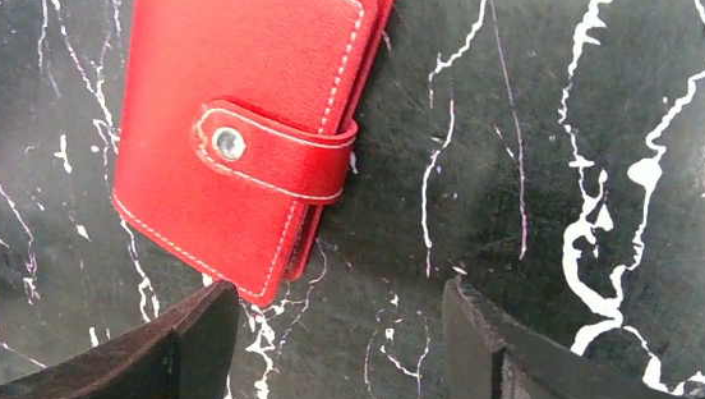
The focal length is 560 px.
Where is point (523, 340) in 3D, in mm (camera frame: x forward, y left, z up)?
(95, -30, -25)

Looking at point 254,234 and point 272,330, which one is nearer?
point 254,234

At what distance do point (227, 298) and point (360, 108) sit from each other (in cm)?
6.6

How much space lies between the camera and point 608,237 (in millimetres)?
142

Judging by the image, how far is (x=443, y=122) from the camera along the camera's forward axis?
153 millimetres

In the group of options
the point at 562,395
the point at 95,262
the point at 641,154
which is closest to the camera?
the point at 562,395

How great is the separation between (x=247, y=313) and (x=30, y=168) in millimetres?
120

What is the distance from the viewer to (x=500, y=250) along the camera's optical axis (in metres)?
0.157

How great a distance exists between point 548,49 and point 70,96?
0.582 feet

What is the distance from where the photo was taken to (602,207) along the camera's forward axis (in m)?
0.140

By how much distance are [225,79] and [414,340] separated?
100 millimetres

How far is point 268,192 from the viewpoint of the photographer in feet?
0.532

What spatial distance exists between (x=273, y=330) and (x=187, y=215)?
58 mm

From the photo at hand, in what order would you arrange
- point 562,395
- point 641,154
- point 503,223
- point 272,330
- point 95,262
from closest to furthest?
1. point 562,395
2. point 641,154
3. point 503,223
4. point 272,330
5. point 95,262

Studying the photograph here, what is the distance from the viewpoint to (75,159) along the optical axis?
0.229 m

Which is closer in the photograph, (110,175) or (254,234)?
(254,234)

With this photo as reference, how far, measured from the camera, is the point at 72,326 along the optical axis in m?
0.272

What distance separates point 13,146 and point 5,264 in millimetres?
71

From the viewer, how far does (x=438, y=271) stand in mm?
168

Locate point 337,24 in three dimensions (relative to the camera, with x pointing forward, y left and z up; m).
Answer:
(0.137, 0.003, 0.042)

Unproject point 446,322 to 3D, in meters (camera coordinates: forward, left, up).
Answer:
(0.136, -0.023, -0.031)

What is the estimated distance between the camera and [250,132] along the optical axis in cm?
15.3
